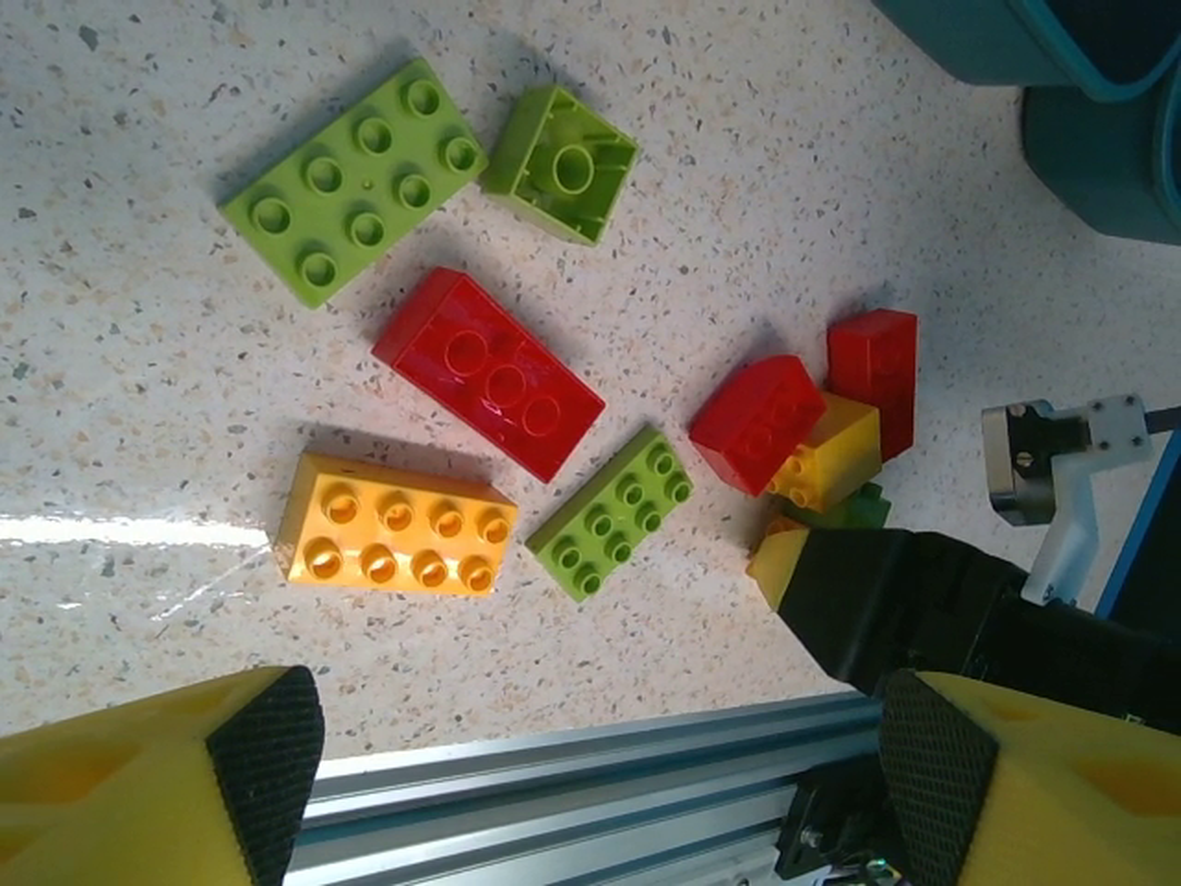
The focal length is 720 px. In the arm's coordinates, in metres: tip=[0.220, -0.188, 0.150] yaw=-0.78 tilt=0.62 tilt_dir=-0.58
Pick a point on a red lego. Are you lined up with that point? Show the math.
Red lego: pixel (453, 342)
Going straight down, the gripper lands at: (316, 422)
Gap right in the picture: about 0.034 m
Gap up in the picture: about 0.022 m
Picture right, in the arm's axes = (cos(yaw), sin(yaw)) = (cos(-0.78), sin(-0.78)) = (0.711, -0.703)
Picture up, in the arm's axes = (-sin(yaw), cos(yaw)) = (0.703, 0.711)
Move = gap right * picture right + gap up * picture up = 0.034 * (0.711, -0.703) + 0.022 * (0.703, 0.711) = (0.040, -0.008) m
Goal = tip + move = (0.220, -0.188) + (0.040, -0.008) = (0.260, -0.196) m
Distance to move = sqrt(0.040^2 + (-0.008)^2) = 0.041 m
Lined up (within 0.02 m)? 0.041 >= 0.02, so no
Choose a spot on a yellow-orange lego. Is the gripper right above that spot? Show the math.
Yellow-orange lego: pixel (379, 526)
Going straight down, the gripper lands at: (316, 422)
Gap right in the picture: about 0.009 m
Gap up in the picture: about -0.028 m
Picture right, in the arm's axes = (cos(yaw), sin(yaw)) = (cos(-0.78), sin(-0.78)) = (0.711, -0.703)
Picture up, in the arm's axes = (-sin(yaw), cos(yaw)) = (0.703, 0.711)
Move = gap right * picture right + gap up * picture up = 0.009 * (0.711, -0.703) + (-0.028) * (0.703, 0.711) = (-0.013, -0.026) m
Goal = tip + move = (0.220, -0.188) + (-0.013, -0.026) = (0.207, -0.214) m
Distance to move = sqrt((-0.013)^2 + (-0.026)^2) = 0.029 m
Lined up (within 0.02 m)? 0.029 >= 0.02, so no
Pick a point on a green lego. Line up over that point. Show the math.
Green lego: pixel (355, 189)
Going straight down, the gripper lands at: (316, 422)
Gap right in the picture: about 0.015 m
Gap up in the picture: about 0.061 m
Picture right, in the arm's axes = (cos(yaw), sin(yaw)) = (cos(-0.78), sin(-0.78)) = (0.711, -0.703)
Picture up, in the arm's axes = (-sin(yaw), cos(yaw)) = (0.703, 0.711)
Move = gap right * picture right + gap up * picture up = 0.015 * (0.711, -0.703) + 0.061 * (0.703, 0.711) = (0.054, 0.033) m
Goal = tip + move = (0.220, -0.188) + (0.054, 0.033) = (0.274, -0.155) m
Distance to move = sqrt(0.054^2 + 0.033^2) = 0.063 m
Lined up before moving (within 0.02 m)? 0.063 >= 0.02, so no
